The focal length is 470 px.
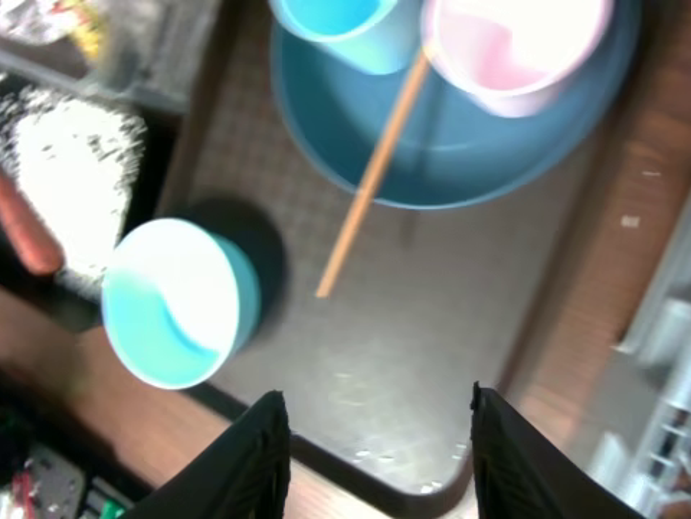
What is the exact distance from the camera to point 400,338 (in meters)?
0.32

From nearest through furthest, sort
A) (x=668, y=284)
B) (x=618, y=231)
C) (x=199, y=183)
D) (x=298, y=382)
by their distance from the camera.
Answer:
(x=668, y=284) → (x=618, y=231) → (x=298, y=382) → (x=199, y=183)

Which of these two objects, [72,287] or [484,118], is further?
[72,287]

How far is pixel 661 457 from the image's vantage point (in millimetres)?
179

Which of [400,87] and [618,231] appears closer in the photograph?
[618,231]

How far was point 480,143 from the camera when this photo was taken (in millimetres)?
291

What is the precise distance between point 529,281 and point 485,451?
224mm

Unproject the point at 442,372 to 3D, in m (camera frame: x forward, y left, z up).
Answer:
(0.309, -0.065, -0.075)

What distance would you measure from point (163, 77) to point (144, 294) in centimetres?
16.6

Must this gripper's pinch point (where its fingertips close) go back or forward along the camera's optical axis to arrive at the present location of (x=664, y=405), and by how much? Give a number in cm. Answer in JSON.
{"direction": "forward", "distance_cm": 8.2}

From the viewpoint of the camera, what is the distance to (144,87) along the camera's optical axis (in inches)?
12.92

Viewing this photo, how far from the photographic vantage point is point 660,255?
10.22 inches

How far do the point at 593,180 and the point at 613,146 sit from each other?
23 mm

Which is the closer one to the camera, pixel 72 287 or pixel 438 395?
pixel 438 395

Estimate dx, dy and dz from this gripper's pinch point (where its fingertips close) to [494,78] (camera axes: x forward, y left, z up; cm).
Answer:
(11.7, -6.4, 11.8)

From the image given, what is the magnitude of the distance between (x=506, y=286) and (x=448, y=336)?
50mm

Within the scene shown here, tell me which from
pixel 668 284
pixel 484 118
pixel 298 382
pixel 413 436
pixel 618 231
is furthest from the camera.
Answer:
pixel 298 382

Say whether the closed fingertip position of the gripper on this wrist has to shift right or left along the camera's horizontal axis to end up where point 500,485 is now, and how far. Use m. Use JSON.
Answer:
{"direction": "right", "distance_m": 0.020}

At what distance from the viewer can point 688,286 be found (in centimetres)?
19.9

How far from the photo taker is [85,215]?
16.81 inches

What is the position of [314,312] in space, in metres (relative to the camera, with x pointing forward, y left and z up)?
(0.344, 0.022, -0.038)

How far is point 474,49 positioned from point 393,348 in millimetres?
193

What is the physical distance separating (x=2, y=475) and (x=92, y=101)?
13.22 inches

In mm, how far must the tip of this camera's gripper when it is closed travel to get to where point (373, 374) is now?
237

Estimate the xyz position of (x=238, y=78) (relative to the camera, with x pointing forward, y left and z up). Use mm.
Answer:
(362, 82, 139)

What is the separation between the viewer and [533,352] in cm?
28.8

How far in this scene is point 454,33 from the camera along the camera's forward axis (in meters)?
0.22
